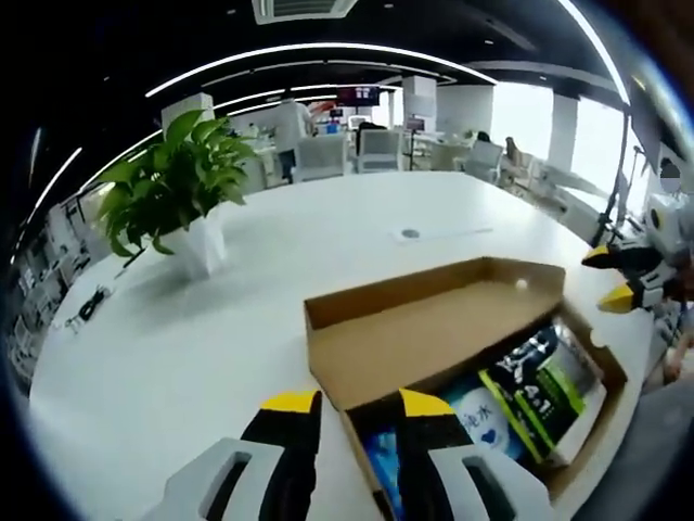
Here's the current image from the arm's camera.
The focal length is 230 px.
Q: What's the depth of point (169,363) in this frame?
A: 250mm
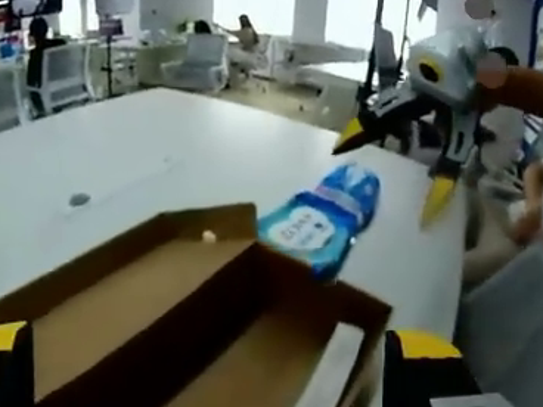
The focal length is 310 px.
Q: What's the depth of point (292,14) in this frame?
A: 4031mm
